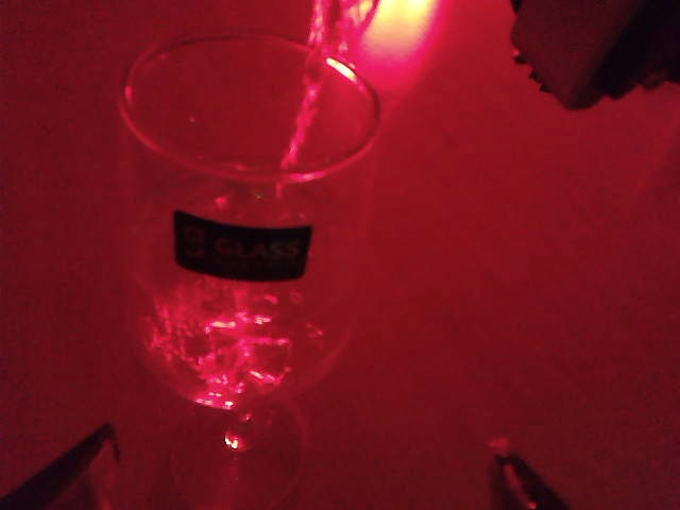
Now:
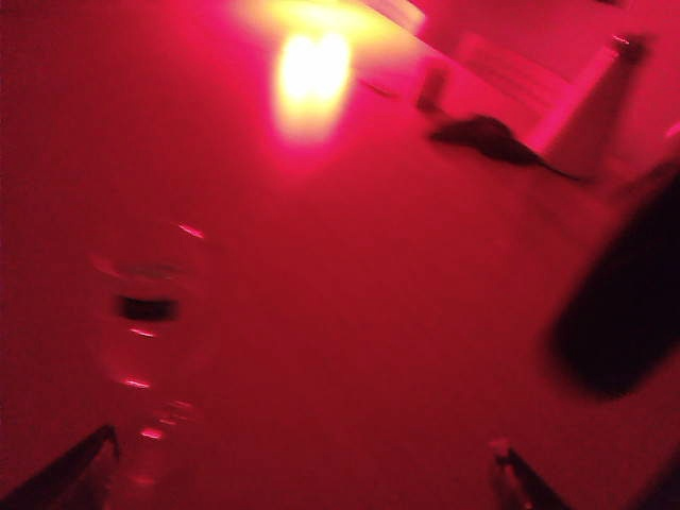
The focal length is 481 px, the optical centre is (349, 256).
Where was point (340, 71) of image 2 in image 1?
out of view
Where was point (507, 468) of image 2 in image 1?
on the gripper
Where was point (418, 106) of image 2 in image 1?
out of view
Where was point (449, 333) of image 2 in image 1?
[640, 298]
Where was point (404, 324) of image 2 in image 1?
[572, 281]
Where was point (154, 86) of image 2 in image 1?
out of view
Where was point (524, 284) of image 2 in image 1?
out of view
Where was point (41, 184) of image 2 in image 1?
[77, 62]
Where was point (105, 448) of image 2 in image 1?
on the gripper
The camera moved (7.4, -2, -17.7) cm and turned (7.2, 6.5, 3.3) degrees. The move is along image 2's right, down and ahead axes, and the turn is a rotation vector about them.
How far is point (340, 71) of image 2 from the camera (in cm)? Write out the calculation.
Same point in image 1: out of view, so can't triangulate
Estimated depth ≈ 119.1 cm
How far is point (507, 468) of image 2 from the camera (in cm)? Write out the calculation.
Same point in image 1: it moves with the camera, so can't triangulate
Estimated depth ≈ 8.8 cm
